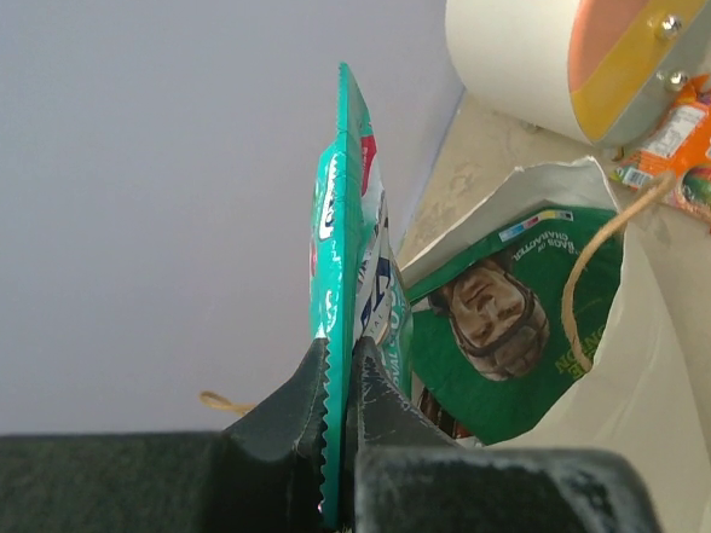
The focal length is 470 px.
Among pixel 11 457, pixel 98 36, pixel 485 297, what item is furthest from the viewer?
pixel 98 36

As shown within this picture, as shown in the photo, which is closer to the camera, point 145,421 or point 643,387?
point 643,387

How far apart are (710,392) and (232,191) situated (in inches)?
20.35

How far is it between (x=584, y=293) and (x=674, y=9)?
0.303 metres

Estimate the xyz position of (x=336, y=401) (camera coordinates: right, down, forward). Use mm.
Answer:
(-4, 27, 93)

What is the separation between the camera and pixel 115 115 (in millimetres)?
424

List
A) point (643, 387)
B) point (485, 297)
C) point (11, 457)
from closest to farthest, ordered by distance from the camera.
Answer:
point (11, 457), point (643, 387), point (485, 297)

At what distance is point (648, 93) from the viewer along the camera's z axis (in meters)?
0.482

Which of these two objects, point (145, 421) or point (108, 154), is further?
point (145, 421)

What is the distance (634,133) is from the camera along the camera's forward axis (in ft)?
1.664

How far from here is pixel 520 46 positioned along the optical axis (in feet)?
1.448

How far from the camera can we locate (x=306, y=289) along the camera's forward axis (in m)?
0.620

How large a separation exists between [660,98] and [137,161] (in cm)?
54.6

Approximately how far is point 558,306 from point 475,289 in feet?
0.251

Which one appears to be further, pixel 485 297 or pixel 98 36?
pixel 98 36

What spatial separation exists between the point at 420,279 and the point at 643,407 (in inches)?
6.25

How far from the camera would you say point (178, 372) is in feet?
1.684

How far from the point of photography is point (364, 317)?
0.445 feet

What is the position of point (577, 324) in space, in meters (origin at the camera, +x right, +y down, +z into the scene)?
(0.179, 0.047, 0.372)

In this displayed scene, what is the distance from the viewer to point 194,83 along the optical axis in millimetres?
467

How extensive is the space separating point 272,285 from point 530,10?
398 millimetres

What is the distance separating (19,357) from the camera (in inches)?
16.00

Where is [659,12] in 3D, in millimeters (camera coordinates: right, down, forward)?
(283, -237, 426)
